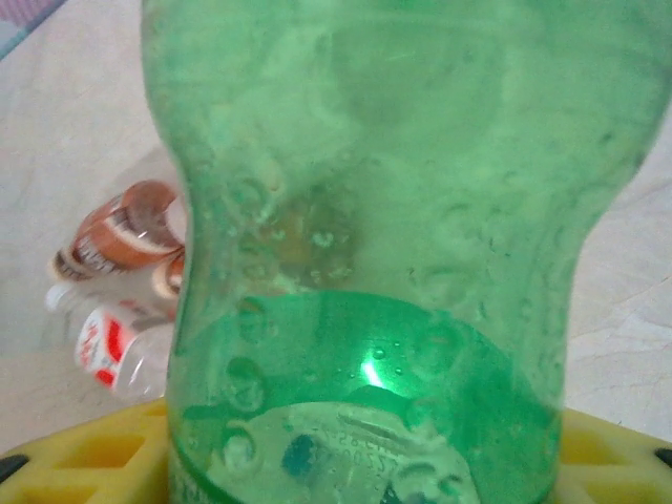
The bottle seen at x=137, y=230 is roughly 5.2 centimetres across.
In this image, the depth of the bottle seen at x=137, y=230 is roughly 29.2 centimetres.
